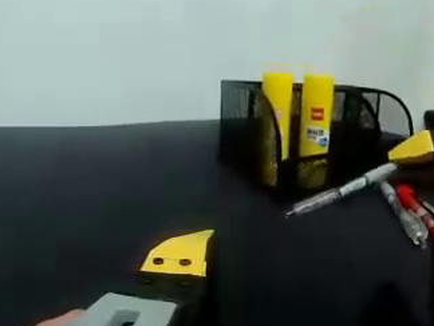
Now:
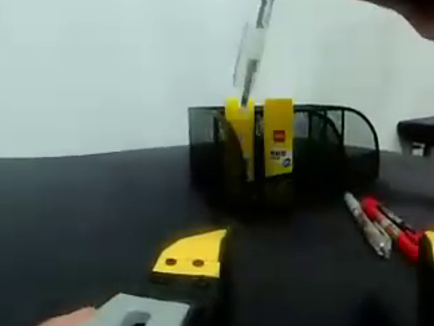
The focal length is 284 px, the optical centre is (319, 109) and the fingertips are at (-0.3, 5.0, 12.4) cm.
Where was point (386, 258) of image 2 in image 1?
[421, 247]
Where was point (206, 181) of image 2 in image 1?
[236, 158]
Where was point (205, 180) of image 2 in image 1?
[235, 156]
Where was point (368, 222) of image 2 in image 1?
[403, 210]
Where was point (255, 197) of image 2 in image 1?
[286, 177]
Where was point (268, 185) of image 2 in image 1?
[302, 165]
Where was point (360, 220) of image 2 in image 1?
[395, 207]
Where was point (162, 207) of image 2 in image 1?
[186, 186]
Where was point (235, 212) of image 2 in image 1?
[266, 191]
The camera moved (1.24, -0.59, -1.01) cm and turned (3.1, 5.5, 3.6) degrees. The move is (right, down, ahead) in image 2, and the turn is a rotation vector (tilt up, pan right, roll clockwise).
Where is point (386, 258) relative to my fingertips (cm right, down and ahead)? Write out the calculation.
Match in image 1: (421, 247)
Lens distortion: too large to triangulate
Estimated depth ~ 18.3 cm
Right of the camera ~ 4.8 cm
Down from the camera ~ 10.8 cm
From the fingertips = (right, down, depth) - fingertips = (4.8, 10.8, 18.3) - (-0.3, 5.0, 12.4) = (5.1, 5.8, 5.9) cm
If I closed now, would that point be between the fingertips? no
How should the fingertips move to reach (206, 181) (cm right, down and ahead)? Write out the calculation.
Match in image 1: (236, 158)
Lens distortion: too large to triangulate
Estimated depth ~ 31.0 cm
Right of the camera ~ -13.4 cm
Down from the camera ~ 8.5 cm
From the fingertips = (right, down, depth) - fingertips = (-13.4, 8.5, 31.0) - (-0.3, 5.0, 12.4) = (-13.1, 3.5, 18.6) cm
If I closed now, would that point be between the fingertips? no
